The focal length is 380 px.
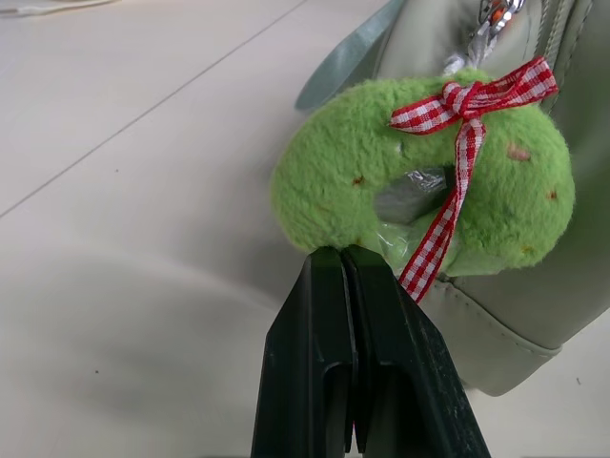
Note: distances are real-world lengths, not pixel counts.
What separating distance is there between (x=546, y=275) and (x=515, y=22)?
0.234 feet

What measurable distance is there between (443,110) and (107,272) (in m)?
0.184

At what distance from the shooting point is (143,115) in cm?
28.5

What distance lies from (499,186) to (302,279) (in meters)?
0.050

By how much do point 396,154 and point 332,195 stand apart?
0.018 m

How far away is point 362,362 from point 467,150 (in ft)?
0.170

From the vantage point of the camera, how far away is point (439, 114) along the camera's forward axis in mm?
81

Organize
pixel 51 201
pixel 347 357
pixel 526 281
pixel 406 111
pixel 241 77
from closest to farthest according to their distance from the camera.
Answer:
1. pixel 347 357
2. pixel 406 111
3. pixel 526 281
4. pixel 51 201
5. pixel 241 77

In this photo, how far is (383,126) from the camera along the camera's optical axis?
0.086 meters

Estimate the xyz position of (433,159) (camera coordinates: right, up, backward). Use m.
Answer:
(0.030, 0.017, -0.087)

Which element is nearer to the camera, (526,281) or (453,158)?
(453,158)

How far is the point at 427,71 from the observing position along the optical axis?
107 mm

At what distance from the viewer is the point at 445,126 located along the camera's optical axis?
82mm

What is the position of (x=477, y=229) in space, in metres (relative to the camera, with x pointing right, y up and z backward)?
(0.043, 0.001, -0.093)

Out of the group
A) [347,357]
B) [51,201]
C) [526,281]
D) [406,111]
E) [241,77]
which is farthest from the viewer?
[241,77]

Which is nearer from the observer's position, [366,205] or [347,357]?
[347,357]

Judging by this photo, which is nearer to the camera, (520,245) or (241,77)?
(520,245)

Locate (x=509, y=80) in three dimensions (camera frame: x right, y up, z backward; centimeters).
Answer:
(4.2, 3.1, -7.6)

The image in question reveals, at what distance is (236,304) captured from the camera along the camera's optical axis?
0.191 meters

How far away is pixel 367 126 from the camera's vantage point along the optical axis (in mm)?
86

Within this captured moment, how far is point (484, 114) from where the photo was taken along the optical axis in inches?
3.23

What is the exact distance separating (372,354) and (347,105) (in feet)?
0.185

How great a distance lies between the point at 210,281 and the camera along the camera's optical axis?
0.198 metres
